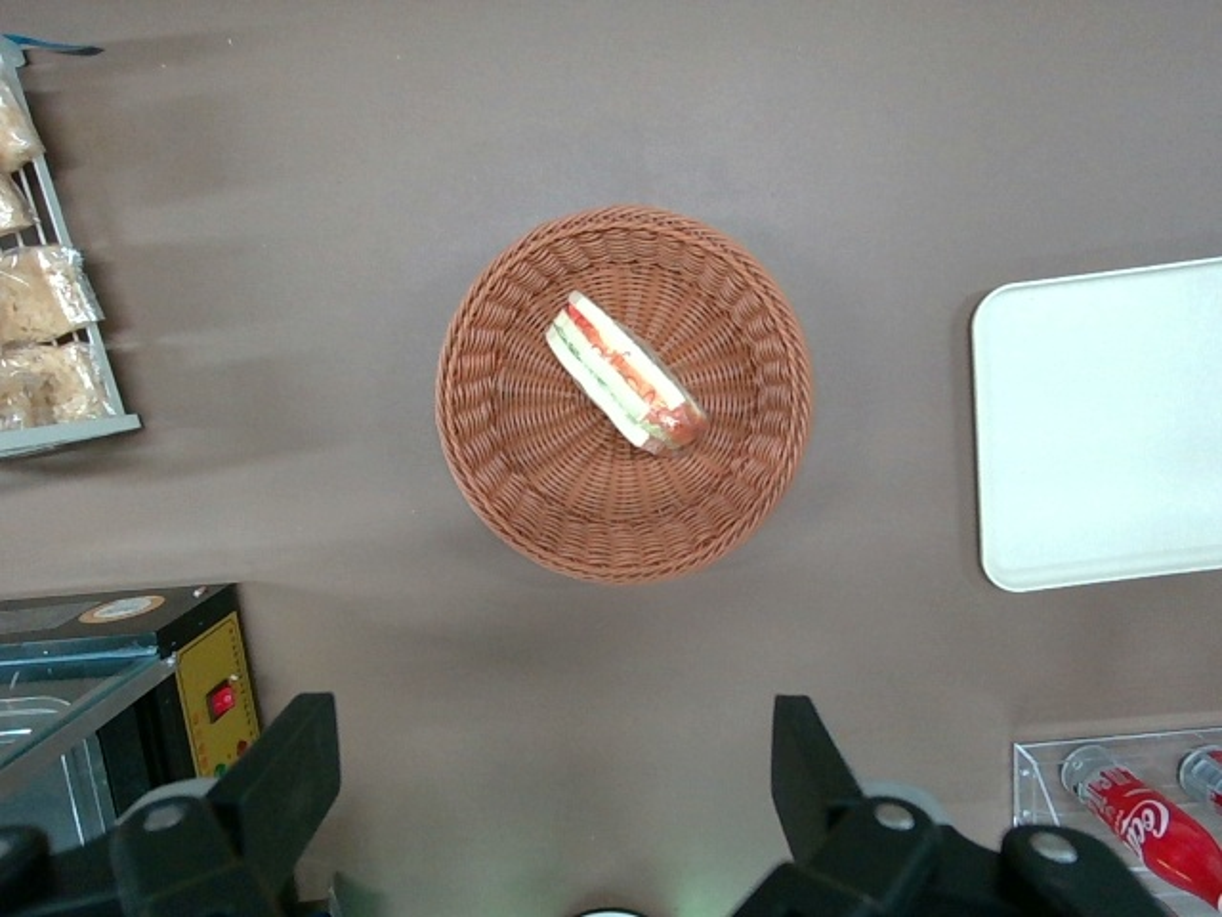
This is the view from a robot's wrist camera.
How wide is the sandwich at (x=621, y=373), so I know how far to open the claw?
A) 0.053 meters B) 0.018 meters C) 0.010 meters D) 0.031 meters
A
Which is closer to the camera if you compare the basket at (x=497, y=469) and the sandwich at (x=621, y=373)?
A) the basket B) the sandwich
B
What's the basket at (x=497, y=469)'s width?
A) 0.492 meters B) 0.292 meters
B
